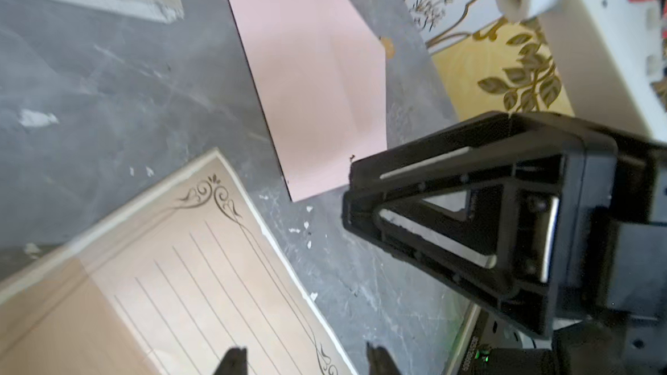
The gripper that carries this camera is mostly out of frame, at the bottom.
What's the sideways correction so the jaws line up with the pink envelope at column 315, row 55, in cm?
right: 1.4 cm
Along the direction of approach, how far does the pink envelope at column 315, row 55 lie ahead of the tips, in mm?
roughly 294 mm
